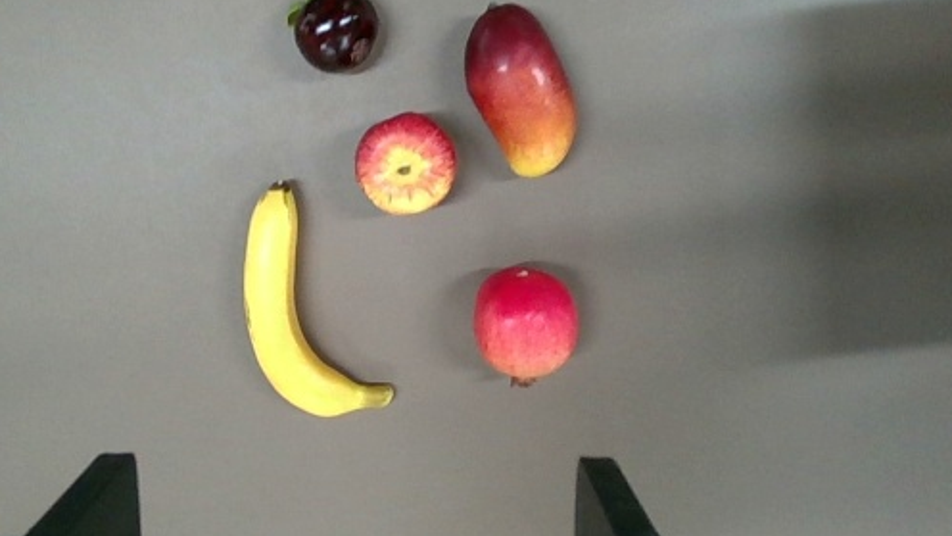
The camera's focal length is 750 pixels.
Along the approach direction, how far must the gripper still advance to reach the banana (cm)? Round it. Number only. 40
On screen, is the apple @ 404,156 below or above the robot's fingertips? Above.
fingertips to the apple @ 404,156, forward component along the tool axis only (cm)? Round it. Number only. 36
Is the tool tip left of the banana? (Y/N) N.
